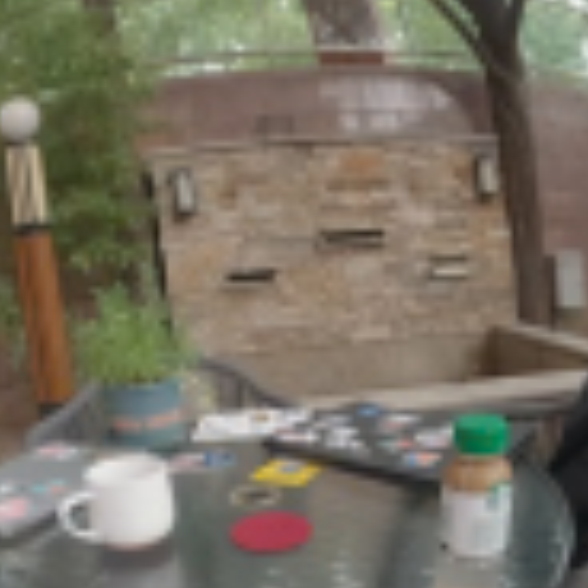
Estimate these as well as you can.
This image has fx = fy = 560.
1. Say how much deeper the point at (290, 284) sits than the green cap seen at (482, 437). Write "null" for anything that's not in the picture.
346 centimeters
2. How far back from the lens is the stone wall seen at (335, 220)? Write "null" for anything that's not in the picture.
384 centimeters
3. how far is the point at (488, 297) from the white cup seen at (124, 501) in real life
Write "null" for anything that's not in the picture.
395 centimeters
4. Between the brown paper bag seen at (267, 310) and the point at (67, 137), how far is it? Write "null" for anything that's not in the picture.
null
